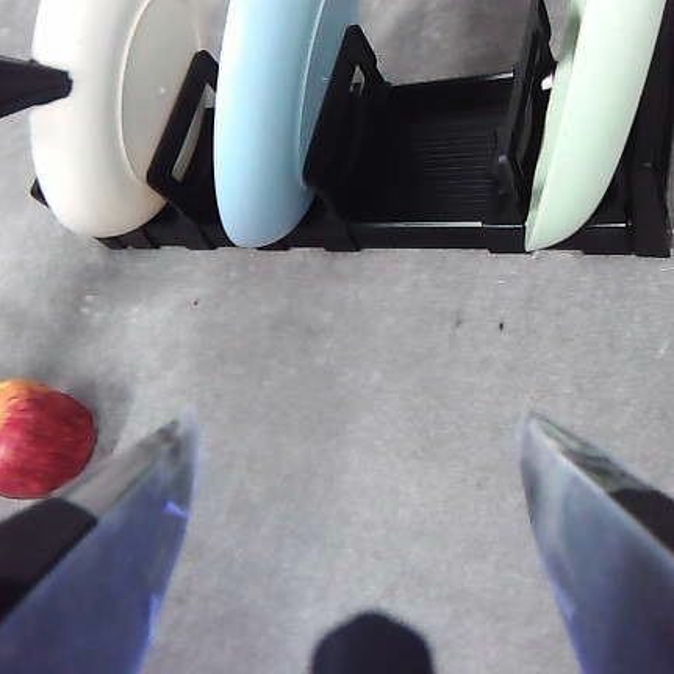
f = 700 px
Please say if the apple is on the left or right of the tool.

left

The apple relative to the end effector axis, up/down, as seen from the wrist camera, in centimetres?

15.2 down

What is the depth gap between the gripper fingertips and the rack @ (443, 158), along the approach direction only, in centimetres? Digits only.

31.6

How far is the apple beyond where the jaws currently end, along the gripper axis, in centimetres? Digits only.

23.8

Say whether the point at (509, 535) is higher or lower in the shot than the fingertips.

lower

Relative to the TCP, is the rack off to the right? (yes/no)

yes

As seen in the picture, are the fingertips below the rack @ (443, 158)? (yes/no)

yes

